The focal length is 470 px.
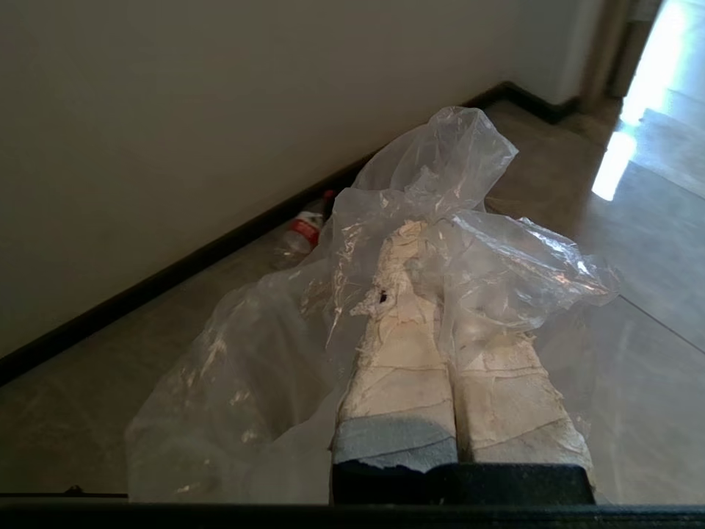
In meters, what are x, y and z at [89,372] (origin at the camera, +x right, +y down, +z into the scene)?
(-0.451, 0.187, 0.850)

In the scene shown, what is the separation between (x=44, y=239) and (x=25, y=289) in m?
0.097

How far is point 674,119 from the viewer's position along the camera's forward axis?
3.832 ft

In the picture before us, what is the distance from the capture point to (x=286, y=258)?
974mm

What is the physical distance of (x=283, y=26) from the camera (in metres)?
0.779

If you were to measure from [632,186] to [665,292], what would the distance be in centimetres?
30.6

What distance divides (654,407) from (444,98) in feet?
2.643

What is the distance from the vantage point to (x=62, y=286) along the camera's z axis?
2.706ft

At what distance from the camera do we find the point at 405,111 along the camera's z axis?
1.088 meters

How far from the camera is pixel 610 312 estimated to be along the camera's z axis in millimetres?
819

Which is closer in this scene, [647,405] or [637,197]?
[647,405]

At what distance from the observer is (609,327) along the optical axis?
2.640ft

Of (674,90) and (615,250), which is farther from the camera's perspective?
(674,90)

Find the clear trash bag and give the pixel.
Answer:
[435,220]

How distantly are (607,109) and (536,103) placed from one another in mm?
200

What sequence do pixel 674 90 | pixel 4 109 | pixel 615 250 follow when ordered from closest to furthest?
pixel 4 109
pixel 615 250
pixel 674 90

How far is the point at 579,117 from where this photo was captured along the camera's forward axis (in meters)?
1.206

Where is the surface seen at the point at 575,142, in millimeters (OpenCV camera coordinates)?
(559, -305, 1142)
